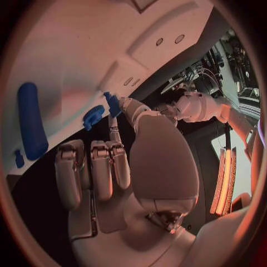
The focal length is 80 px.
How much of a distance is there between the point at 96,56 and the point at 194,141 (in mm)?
2719

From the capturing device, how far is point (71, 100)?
82 mm

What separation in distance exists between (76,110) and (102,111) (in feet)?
0.256

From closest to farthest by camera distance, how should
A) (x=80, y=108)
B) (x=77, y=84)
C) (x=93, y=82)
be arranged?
(x=77, y=84), (x=93, y=82), (x=80, y=108)

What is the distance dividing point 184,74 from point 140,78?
151.6 centimetres

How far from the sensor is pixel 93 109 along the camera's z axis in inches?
6.19

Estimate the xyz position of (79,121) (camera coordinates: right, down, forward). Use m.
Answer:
(-0.127, -0.023, 0.158)

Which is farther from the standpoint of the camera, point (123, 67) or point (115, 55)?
point (123, 67)

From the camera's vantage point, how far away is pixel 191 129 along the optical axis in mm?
2262

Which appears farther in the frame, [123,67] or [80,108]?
[80,108]

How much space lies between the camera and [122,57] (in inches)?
3.18

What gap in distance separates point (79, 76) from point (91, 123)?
129 millimetres

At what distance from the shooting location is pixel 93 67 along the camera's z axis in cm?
6.8

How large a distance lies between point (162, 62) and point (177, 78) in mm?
1452

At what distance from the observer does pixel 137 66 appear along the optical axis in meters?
0.115

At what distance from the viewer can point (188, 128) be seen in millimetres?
2307

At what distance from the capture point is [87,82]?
0.082 m

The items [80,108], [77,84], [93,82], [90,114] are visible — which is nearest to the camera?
[77,84]

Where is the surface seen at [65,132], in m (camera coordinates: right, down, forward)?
(-0.158, -0.002, 0.140)

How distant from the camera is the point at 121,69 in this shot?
0.094 meters

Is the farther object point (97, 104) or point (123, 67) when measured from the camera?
point (97, 104)

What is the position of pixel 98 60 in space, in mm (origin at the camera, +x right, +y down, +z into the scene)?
(-36, -64, 63)

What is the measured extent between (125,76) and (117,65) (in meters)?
0.037
